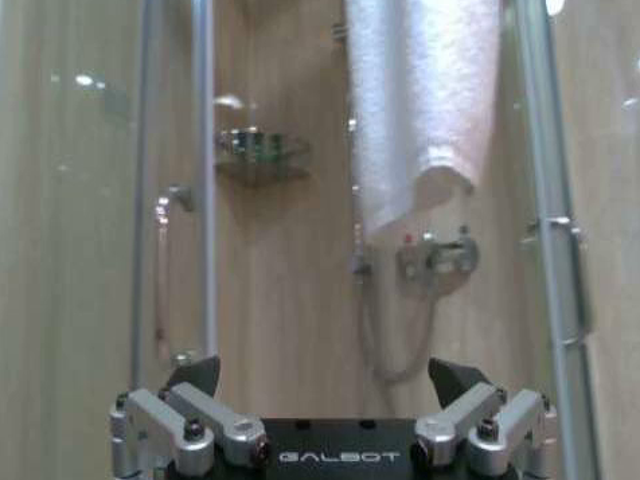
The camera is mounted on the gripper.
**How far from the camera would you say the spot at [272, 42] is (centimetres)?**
144.4 cm

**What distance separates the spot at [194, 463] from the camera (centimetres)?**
11.7 cm

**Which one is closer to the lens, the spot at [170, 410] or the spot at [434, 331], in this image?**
the spot at [170, 410]

